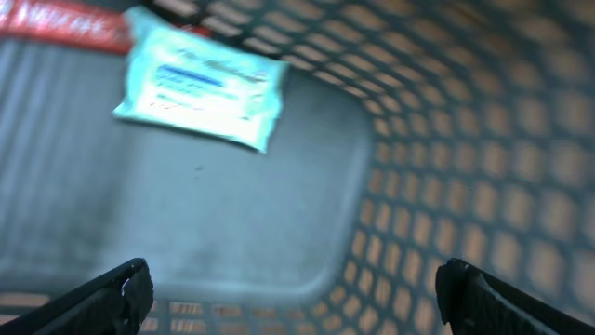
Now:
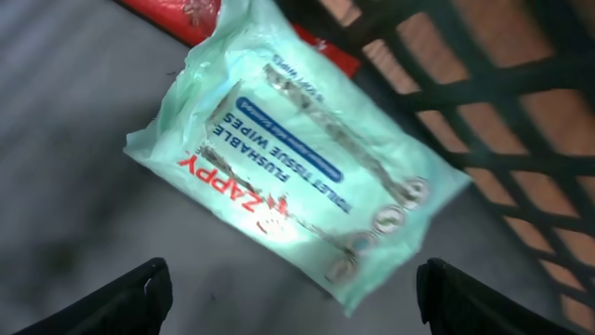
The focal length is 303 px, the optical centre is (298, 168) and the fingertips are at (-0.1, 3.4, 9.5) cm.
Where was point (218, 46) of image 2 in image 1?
[140, 47]
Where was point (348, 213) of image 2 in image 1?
[236, 100]
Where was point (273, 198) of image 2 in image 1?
[198, 106]
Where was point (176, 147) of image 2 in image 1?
[144, 100]
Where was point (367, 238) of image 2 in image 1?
[252, 109]
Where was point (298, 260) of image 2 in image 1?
[225, 132]
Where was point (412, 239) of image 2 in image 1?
[274, 101]
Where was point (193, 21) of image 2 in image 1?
[119, 42]
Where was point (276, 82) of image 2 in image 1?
[175, 52]
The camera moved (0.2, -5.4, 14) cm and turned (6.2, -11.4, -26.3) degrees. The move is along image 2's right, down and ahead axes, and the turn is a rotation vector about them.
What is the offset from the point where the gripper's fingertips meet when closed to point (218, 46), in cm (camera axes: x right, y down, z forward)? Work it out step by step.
In image 1: (140, 47)
Lens distortion: too large to triangulate
Estimated depth ≈ 10.0 cm
Right of the camera = (x − centre x) × depth ÷ focal length = (218 − 298) × 10.0 ÷ 303 = -2.6 cm
Down from the camera = (y − centre y) × depth ÷ focal length = (46 − 168) × 10.0 ÷ 303 = -4.0 cm
Offset = (right, down, depth) − fingertips = (-2.6, -4.0, 10.0) − (-0.1, 3.4, 9.5) = (-2.5, -7.4, 0.5) cm
Between the fingers? no
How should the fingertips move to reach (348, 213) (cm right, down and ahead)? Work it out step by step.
In image 1: (236, 100)
Lens distortion: small
With the camera's turn undone = (236, 100) rotated by (-6.2, 11.4, 26.3) degrees = (324, 127)
Parallax in y = 127 − 213 = -86 px
Pixels from centre = 127 − 168 = -41 px
Depth = (focal length × move down − pixels from centre × move ahead) ÷ parallax = (303 × (-5.4) − (-41) × 14) ÷ (-86) = (-1636.2 − (-574)) ÷ (-86) = -1062.2 ÷ (-86) = 12.4 cm
Right of the camera = (x − centre x) × depth ÷ focal length = (348 − 298) × 12.4 ÷ 303 = 2.0 cm
Down from the camera = (y − centre y) × depth ÷ focal length = (213 − 168) × 12.4 ÷ 303 = 1.8 cm
Offset = (right, down, depth) − fingertips = (2.0, 1.8, 12.4) − (-0.1, 3.4, 9.5) = (2.1, -1.6, 2.9) cm
Between the fingers? no
